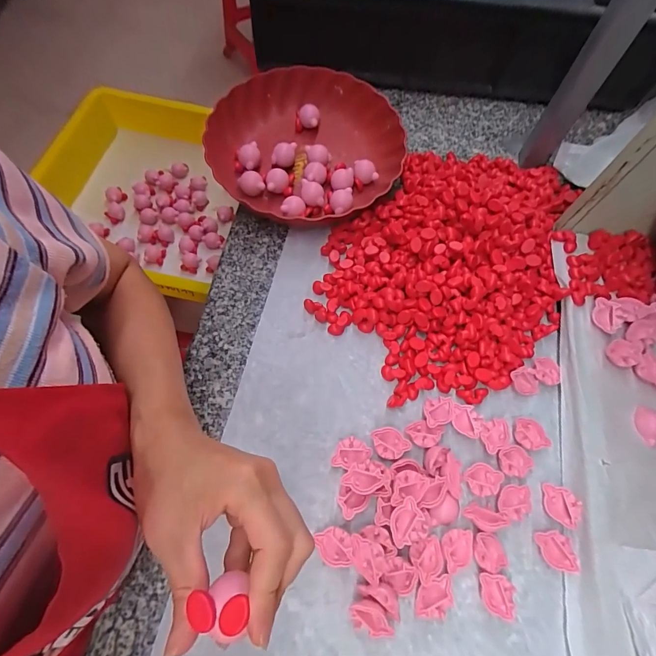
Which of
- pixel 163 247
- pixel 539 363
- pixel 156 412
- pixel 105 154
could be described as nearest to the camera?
pixel 156 412

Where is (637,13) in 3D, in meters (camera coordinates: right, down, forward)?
(0.293, -0.298, 0.355)

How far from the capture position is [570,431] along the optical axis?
0.365m

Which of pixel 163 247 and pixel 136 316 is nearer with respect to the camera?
pixel 136 316

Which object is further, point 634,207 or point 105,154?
point 105,154

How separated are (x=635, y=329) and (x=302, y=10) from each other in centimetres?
57.3

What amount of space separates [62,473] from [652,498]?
1.466 feet

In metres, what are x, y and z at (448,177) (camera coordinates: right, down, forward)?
(0.150, -0.188, 0.468)

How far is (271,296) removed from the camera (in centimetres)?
42.6

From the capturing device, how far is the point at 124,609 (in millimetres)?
302

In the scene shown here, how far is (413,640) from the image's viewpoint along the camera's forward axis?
0.302 meters

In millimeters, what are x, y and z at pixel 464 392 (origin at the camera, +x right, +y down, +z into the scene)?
(139, 65, 380)

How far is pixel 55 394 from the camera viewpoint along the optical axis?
0.612ft

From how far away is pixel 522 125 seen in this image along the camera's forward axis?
0.559 meters

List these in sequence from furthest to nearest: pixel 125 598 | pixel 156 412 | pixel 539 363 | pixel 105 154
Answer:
pixel 105 154 → pixel 539 363 → pixel 125 598 → pixel 156 412

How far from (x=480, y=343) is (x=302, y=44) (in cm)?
58.9

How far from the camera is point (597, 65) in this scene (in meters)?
0.402

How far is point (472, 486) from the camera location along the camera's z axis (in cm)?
34.0

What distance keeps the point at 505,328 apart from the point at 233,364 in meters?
0.287

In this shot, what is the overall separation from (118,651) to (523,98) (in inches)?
32.17

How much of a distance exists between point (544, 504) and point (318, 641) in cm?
23.0

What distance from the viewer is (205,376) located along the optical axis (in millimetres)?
385

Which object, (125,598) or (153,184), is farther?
(153,184)
